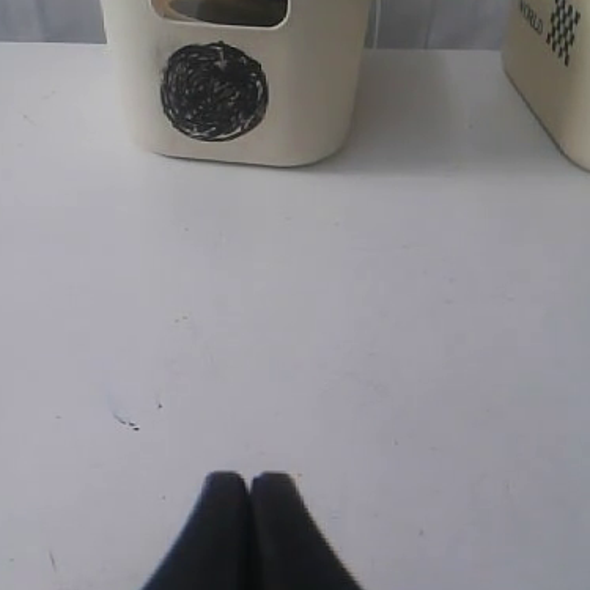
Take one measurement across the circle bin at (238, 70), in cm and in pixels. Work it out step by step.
Real span ≈ 14.7 cm
Edges: (118, 73), (357, 73)
Span in the image = 357 − 118 = 239 px
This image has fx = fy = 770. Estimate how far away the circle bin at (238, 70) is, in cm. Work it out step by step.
Depth = focal length × real span ÷ span in the image = 770 × 14.7 ÷ 239 = 47.4 cm
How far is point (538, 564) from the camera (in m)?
0.278
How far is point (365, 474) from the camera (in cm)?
30.8
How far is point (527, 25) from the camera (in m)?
0.552
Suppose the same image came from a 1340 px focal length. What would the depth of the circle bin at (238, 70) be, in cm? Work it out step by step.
Depth = focal length × real span ÷ span in the image = 1340 × 14.7 ÷ 239 = 82.4 cm
